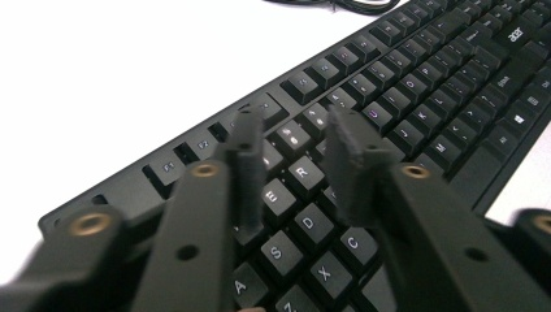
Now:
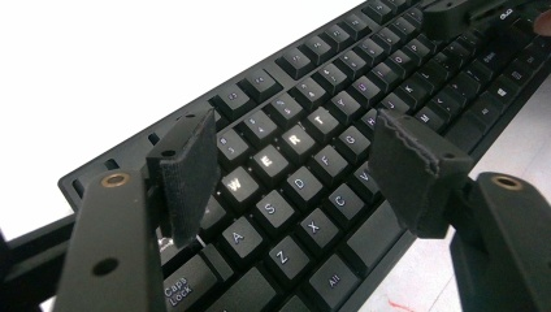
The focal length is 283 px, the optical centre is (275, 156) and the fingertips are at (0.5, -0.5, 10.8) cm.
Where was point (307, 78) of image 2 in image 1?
[314, 104]
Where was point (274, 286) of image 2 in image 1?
out of view
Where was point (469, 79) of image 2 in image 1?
[484, 105]
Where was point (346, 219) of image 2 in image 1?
[358, 262]
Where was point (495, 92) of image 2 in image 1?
[512, 119]
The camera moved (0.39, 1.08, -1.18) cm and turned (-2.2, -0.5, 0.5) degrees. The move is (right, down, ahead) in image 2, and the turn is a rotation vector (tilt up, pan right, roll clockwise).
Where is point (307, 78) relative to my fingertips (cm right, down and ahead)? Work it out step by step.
In image 1: (314, 104)
Lens distortion: small
Corrected for the turn = (314, 104) rotated by (2.2, 0.5, -0.5) degrees = (316, 92)
Parallax in y = 92 - 78 = 14 px
Pixels from centre = 92 - 156 = -64 px
Depth = (focal length × move down - pixels from centre × move ahead) / parallax = (283 × 1.08 - (-64) × (-1.18)) / 14 = (305.64 - 75.52) / 14 = 230.12 / 14 = 16.4 cm
Right of the camera = (x - centre x) × depth / focal length = (307 - 275) × 16.4 / 283 = 1.9 cm
Down from the camera = (y - centre y) × depth / focal length = (78 - 156) × 16.4 / 283 = -4.5 cm
Offset = (right, down, depth) - fingertips = (1.9, -4.5, 16.4) - (0.5, -0.5, 10.8) = (1.4, -4.0, 5.6) cm
Between the fingers? no
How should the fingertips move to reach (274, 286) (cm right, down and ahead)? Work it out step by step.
In image 1: out of view, so can't triangulate
Depth ≈ 11.4 cm
Right of the camera = (x - centre x) × depth / focal length = (274 - 275) × 11.4 / 283 = 0.0 cm
Down from the camera = (y - centre y) × depth / focal length = (286 - 156) × 11.4 / 283 = 5.2 cm
Offset = (right, down, depth) - fingertips = (0.0, 5.2, 11.4) - (0.5, -0.5, 10.8) = (-0.5, 5.7, 0.6) cm
Between the fingers? no
